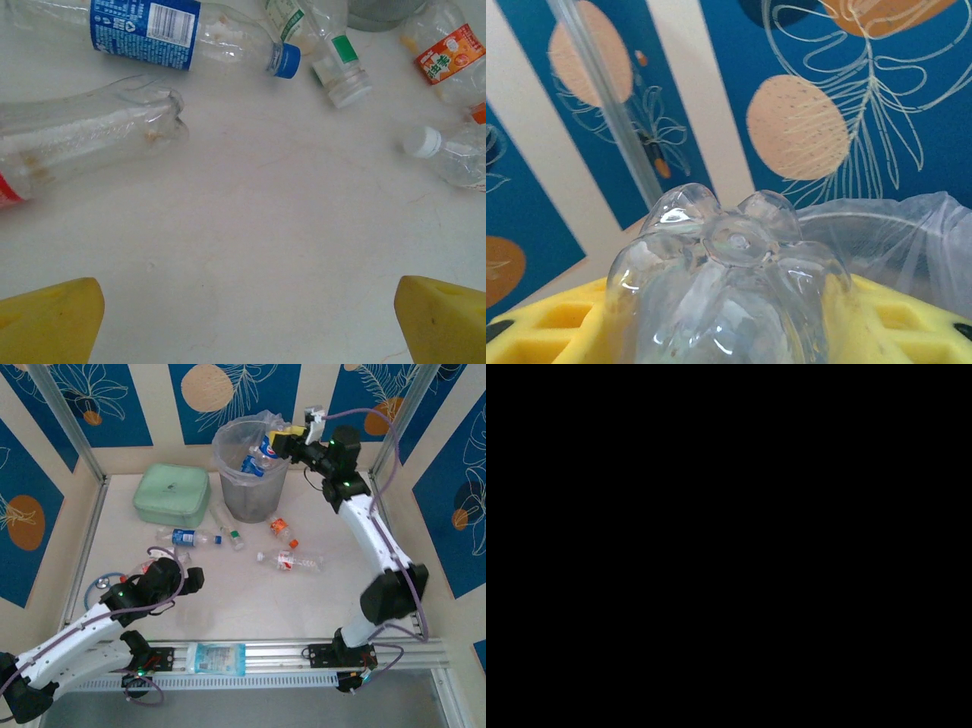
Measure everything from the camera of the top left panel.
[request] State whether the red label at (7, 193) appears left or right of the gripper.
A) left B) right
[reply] A)
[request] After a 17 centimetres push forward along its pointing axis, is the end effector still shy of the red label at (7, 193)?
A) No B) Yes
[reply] A)
